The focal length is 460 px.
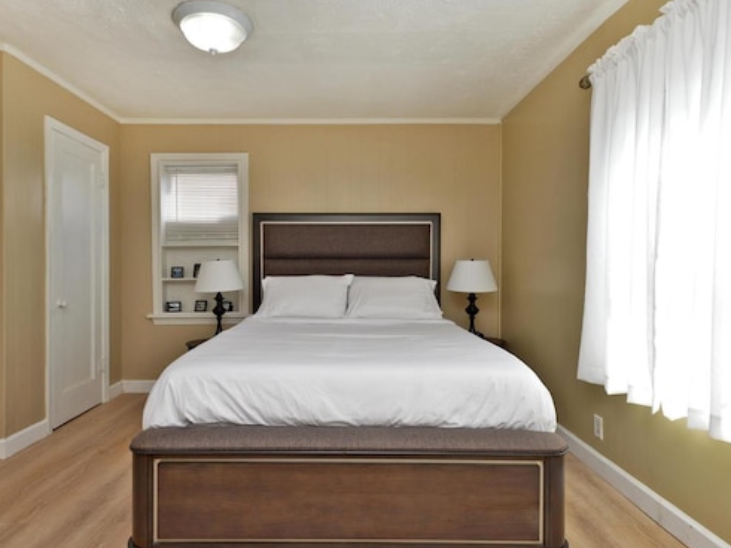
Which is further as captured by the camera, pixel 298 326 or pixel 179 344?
pixel 179 344

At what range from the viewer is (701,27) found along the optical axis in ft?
5.96

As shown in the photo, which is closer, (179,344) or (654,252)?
(654,252)

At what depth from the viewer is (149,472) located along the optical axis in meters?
1.78

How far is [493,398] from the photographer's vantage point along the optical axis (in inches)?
77.8

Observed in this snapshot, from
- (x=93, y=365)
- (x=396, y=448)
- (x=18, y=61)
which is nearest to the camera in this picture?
(x=396, y=448)

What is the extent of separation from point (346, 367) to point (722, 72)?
1.77 metres

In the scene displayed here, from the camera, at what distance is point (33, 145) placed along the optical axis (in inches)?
121

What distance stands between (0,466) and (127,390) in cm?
163

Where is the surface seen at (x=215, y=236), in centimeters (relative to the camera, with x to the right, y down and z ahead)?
(-143, -36, 432)

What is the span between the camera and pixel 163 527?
1.78 metres

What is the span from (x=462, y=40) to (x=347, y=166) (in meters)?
1.71

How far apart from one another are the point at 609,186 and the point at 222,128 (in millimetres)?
3352

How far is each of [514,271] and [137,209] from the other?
3.51 meters

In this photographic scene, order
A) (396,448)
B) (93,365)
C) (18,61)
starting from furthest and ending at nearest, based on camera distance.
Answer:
(93,365)
(18,61)
(396,448)

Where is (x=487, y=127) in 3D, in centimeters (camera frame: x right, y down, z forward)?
(113, -137, 441)

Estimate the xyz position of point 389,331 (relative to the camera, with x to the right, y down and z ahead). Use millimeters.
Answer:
(152, 381, 3093)

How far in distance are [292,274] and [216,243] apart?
790 mm

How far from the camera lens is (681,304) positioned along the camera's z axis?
6.19ft

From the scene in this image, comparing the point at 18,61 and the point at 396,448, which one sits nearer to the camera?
the point at 396,448

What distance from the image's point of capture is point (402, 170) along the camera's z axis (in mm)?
4370

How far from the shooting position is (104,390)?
13.0ft

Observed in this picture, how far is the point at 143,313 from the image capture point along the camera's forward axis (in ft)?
14.2
